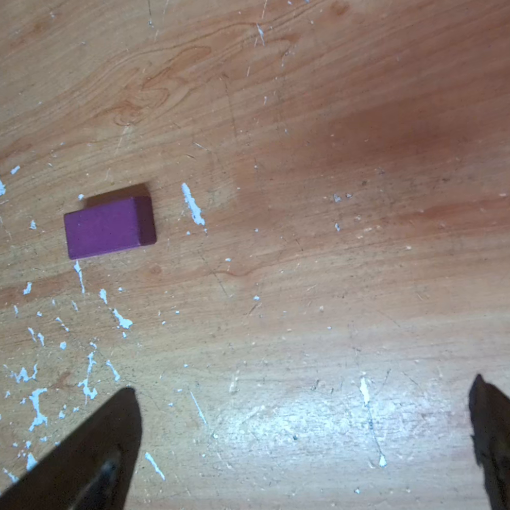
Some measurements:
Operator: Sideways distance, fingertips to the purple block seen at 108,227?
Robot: Left 125 millimetres
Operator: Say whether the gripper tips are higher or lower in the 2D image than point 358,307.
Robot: Lower
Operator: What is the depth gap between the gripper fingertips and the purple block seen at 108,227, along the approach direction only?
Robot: ~126 millimetres
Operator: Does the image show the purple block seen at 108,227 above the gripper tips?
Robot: Yes
